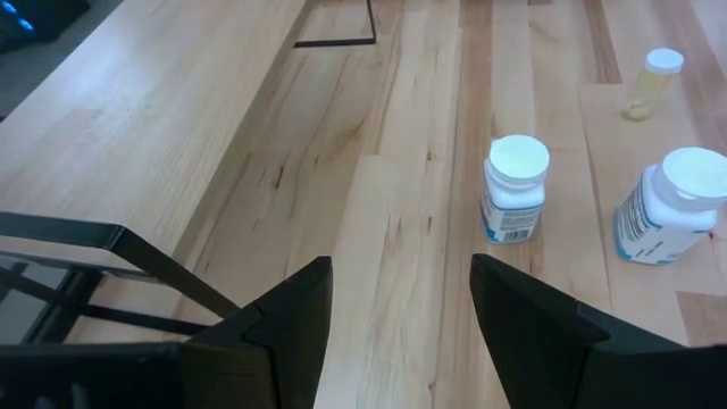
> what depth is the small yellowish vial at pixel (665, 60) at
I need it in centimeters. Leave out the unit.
30.3
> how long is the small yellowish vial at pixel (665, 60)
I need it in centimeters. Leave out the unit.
6.5
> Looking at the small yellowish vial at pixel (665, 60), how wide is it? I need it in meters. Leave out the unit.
0.023
